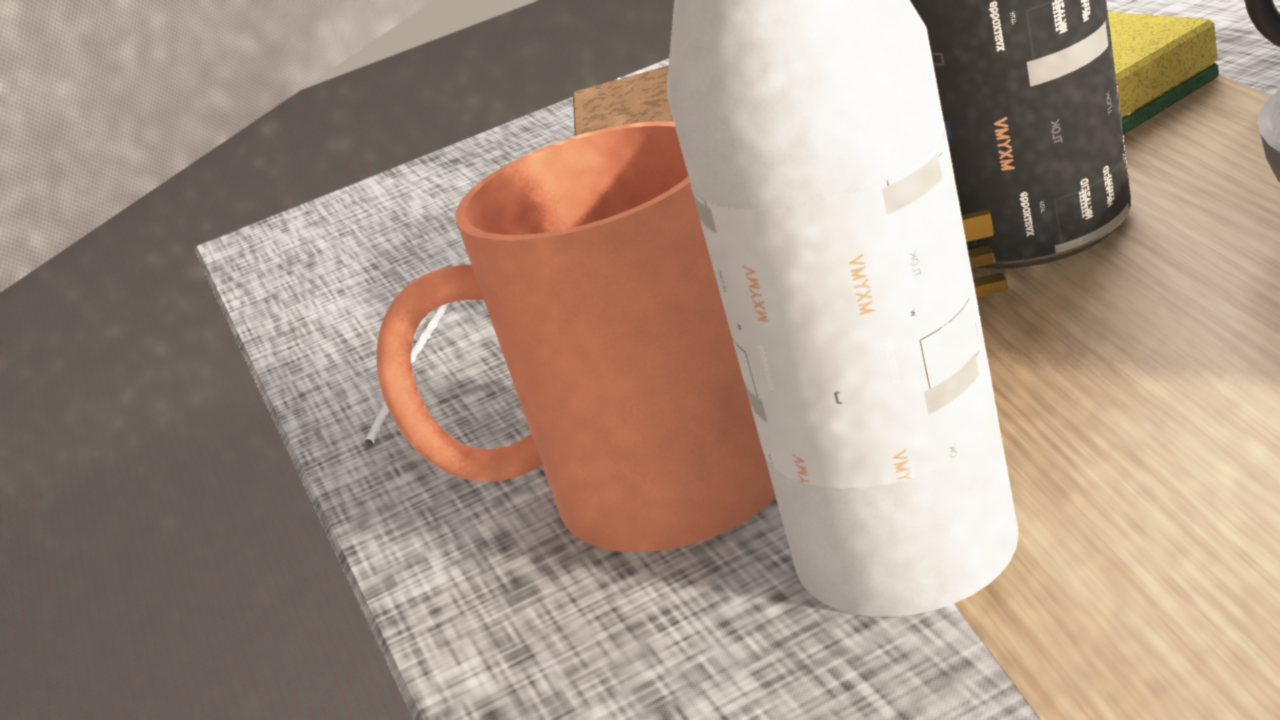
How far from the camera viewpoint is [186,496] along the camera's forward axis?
2537 millimetres

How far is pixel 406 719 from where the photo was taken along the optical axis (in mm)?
1847

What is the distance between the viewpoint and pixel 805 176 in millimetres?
317

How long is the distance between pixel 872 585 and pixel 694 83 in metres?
0.134

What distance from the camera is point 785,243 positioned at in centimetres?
32.7

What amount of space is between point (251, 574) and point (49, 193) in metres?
2.124

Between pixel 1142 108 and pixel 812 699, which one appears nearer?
pixel 812 699

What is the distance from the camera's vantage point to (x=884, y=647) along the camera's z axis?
364 millimetres

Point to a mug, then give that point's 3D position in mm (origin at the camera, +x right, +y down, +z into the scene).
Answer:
[597, 343], at (-11, -4, 395)

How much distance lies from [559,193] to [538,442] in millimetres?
77

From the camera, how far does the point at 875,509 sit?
1.173 ft

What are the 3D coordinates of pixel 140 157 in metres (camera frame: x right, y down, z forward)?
(-1.435, -0.582, 4.248)

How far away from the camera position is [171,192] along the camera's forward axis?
13.808 ft

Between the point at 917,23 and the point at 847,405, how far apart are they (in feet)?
0.287

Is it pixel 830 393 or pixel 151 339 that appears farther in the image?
pixel 151 339

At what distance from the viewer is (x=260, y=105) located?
4692mm

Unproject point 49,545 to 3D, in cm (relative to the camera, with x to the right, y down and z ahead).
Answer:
(-100.4, 31.5, 251.5)

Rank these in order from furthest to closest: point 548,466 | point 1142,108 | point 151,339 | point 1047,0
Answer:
point 151,339
point 1142,108
point 1047,0
point 548,466
